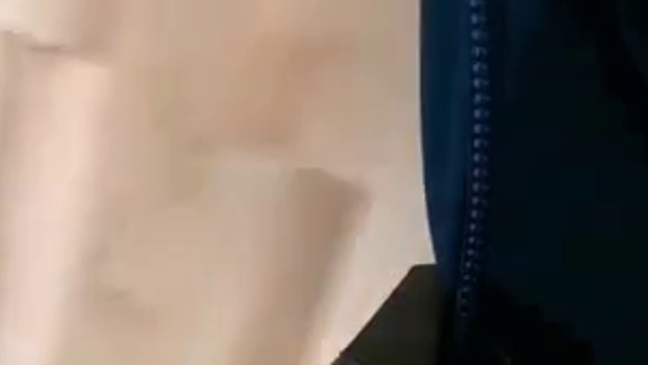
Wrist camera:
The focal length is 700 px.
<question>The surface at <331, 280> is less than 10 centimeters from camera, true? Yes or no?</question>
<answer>No.</answer>
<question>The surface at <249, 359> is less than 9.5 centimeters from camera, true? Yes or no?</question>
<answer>No.</answer>
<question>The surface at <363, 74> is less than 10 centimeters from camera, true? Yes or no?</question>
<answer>No.</answer>
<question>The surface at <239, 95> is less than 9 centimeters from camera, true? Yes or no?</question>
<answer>No.</answer>
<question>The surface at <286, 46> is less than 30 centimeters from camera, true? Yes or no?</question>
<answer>Yes.</answer>
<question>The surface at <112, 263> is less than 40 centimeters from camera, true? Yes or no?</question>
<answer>Yes.</answer>
